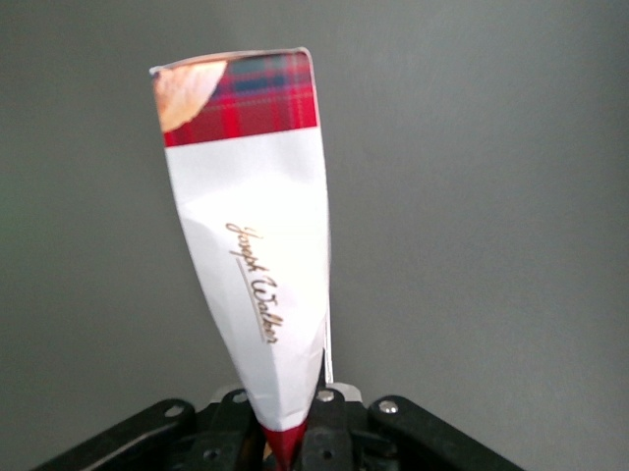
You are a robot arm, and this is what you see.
Give a pixel on the red cookie box, and its distance along the optical axis in centimetres. -> (257,245), 9.6 centimetres
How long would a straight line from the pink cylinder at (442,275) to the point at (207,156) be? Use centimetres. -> I can't find the pink cylinder in this picture.
